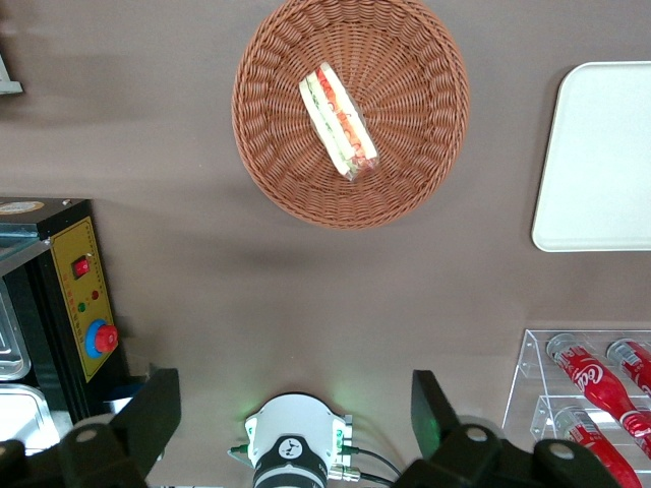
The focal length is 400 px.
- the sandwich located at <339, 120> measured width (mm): 54
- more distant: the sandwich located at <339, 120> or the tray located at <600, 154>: tray
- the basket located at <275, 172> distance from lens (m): 0.54
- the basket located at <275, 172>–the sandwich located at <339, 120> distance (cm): 13
